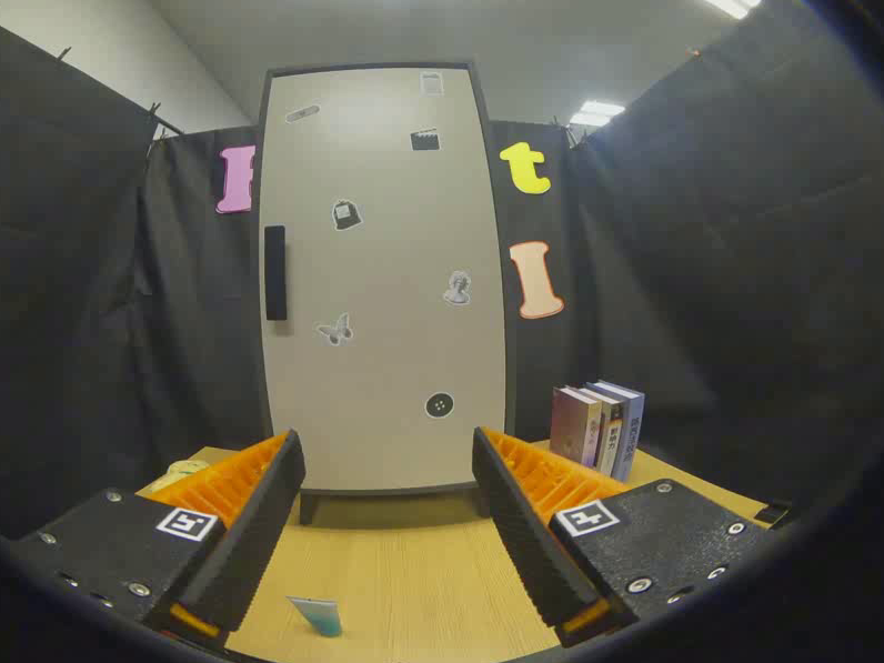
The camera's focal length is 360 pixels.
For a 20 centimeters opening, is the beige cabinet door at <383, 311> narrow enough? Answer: Nope
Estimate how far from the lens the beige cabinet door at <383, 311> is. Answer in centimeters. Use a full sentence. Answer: The estimated depth of the beige cabinet door at <383, 311> from the camera is 48.5 centimeters.
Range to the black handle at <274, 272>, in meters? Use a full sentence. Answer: Along the camera's viewing axis, the black handle at <274, 272> is 0.477 meters out.
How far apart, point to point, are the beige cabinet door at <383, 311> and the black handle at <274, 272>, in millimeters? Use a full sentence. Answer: The segment joining the beige cabinet door at <383, 311> and the black handle at <274, 272> has a length of 160 millimeters.
